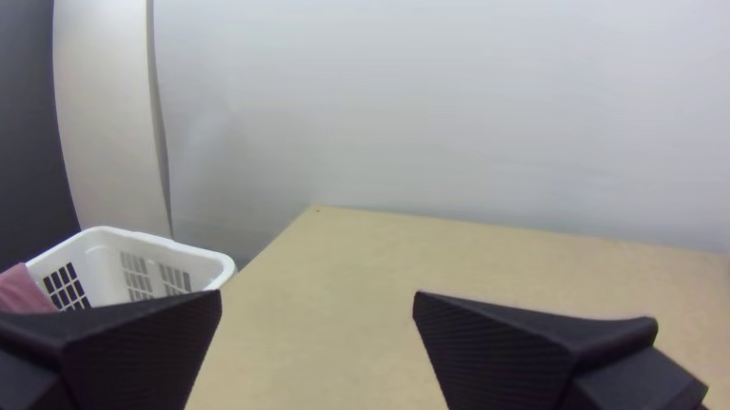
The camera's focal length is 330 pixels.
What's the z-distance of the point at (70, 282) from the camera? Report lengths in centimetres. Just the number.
43.0
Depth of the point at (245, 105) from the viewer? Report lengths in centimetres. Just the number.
58.7
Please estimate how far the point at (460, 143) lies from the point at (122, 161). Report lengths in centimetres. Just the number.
84.1
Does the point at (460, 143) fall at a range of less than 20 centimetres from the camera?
no
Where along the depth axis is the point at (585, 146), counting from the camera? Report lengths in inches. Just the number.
19.9
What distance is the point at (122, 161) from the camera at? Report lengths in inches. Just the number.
28.2
